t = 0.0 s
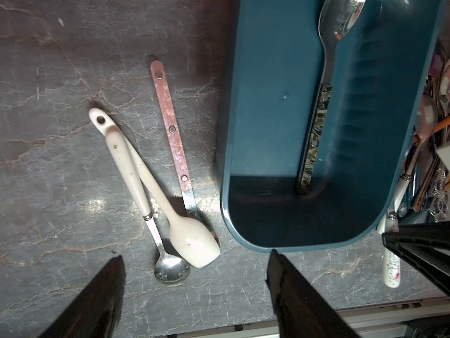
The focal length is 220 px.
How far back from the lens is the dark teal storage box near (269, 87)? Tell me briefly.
I'd estimate 21.6cm.
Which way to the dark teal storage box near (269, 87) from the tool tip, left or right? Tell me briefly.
Confirmed: right.
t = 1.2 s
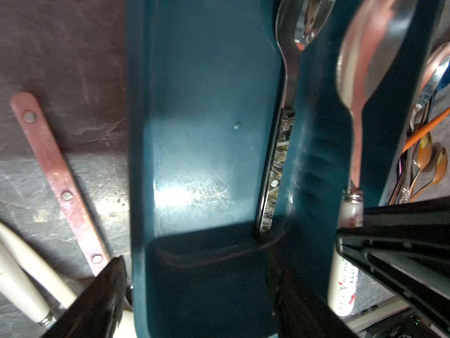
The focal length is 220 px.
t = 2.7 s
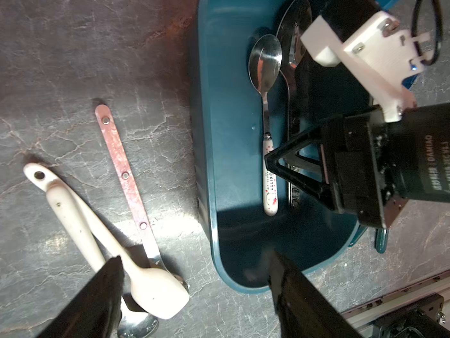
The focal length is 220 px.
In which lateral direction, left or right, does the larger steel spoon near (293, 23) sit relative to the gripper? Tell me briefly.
Right for the larger steel spoon near (293, 23).
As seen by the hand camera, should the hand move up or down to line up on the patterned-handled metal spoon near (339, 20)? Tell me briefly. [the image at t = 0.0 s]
Direction: up.
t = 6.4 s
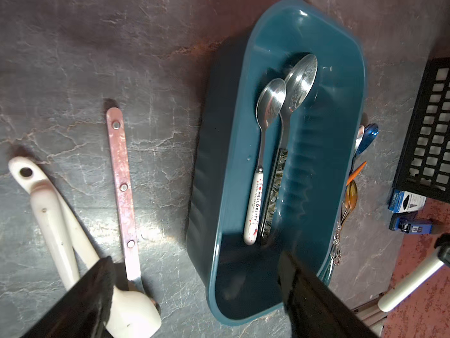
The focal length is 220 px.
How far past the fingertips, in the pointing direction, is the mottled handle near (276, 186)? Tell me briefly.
Something like 14.5cm.
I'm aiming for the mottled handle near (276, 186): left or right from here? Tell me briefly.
Right, that's it.
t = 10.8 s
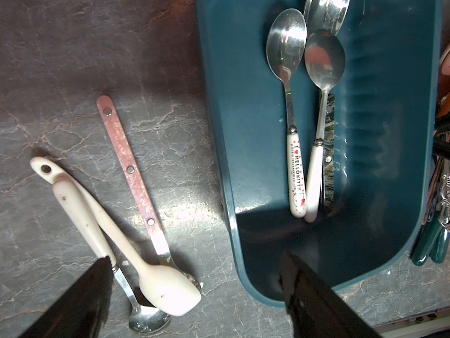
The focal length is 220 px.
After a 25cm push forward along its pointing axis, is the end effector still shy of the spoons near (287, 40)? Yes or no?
no
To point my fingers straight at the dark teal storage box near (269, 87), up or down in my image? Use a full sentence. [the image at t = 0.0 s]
It has to go up to point at the dark teal storage box near (269, 87).
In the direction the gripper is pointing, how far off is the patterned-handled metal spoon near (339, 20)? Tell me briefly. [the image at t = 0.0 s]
Around 16.9cm forward.
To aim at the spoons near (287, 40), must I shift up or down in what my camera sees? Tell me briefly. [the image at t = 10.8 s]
Head up to aim at the spoons near (287, 40).
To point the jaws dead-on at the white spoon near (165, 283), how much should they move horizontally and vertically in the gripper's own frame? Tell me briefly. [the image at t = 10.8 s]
Adjust 2.7cm left and 9.3cm down.
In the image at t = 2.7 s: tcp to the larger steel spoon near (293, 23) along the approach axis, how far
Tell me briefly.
16.9cm forward.
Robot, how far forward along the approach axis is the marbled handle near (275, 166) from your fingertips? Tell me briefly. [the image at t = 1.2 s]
That'd be 8.6cm.
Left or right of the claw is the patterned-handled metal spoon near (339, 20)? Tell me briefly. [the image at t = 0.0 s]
Pretty sure it's right.
